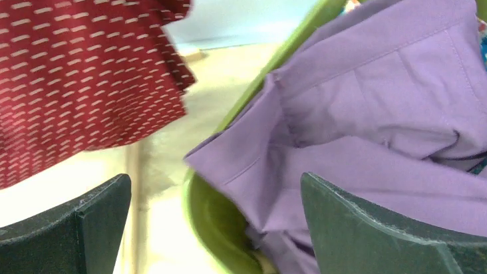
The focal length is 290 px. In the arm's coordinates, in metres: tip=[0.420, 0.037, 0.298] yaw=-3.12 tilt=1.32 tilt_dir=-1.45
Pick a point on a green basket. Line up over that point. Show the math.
Green basket: at (215, 218)
Going straight down, the gripper lands at: (266, 218)
Offset right in the picture ~ -0.068 m
Offset up in the picture ~ 0.011 m
Picture right, in the arm's axes = (cos(yaw), sin(yaw)) = (cos(-3.12), sin(-3.12)) = (-1.000, -0.022)
Picture up, in the arm's axes = (-sin(yaw), cos(yaw)) = (0.022, -1.000)
Move = offset right * picture right + offset up * picture up = -0.068 * (-1.000, -0.022) + 0.011 * (0.022, -1.000) = (0.068, -0.010) m
Goal = tip + move = (0.420, 0.037) + (0.068, -0.010) = (0.488, 0.027) m
Length of the move = sqrt(0.068**2 + (-0.010)**2) = 0.069 m
Lined up already (within 0.02 m)? 0.069 >= 0.02, so no
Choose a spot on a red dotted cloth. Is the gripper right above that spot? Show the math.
Red dotted cloth: at (60, 75)
Going straight down, the gripper lands at: (266, 218)
Offset right in the picture ~ -0.142 m
Offset up in the picture ~ 0.107 m
Picture right, in the arm's axes = (cos(yaw), sin(yaw)) = (cos(-3.12), sin(-3.12)) = (-1.000, -0.022)
Picture up, in the arm's axes = (-sin(yaw), cos(yaw)) = (0.022, -1.000)
Move = offset right * picture right + offset up * picture up = -0.142 * (-1.000, -0.022) + 0.107 * (0.022, -1.000) = (0.144, -0.104) m
Goal = tip + move = (0.420, 0.037) + (0.144, -0.104) = (0.564, -0.067) m
Length of the move = sqrt(0.144**2 + (-0.104)**2) = 0.178 m
Lined up (within 0.02 m)? 0.178 >= 0.02, so no
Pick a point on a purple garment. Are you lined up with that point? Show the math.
Purple garment: at (370, 110)
Going straight down, the gripper lands at: (266, 218)
Offset right in the picture ~ 0.103 m
Offset up in the picture ~ 0.088 m
Picture right, in the arm's axes = (cos(yaw), sin(yaw)) = (cos(-3.12), sin(-3.12)) = (-1.000, -0.022)
Picture up, in the arm's axes = (-sin(yaw), cos(yaw)) = (0.022, -1.000)
Move = offset right * picture right + offset up * picture up = 0.103 * (-1.000, -0.022) + 0.088 * (0.022, -1.000) = (-0.101, -0.090) m
Goal = tip + move = (0.420, 0.037) + (-0.101, -0.090) = (0.319, -0.053) m
Length of the move = sqrt((-0.101)**2 + (-0.090)**2) = 0.135 m
Lined up (within 0.02 m)? 0.135 >= 0.02, so no
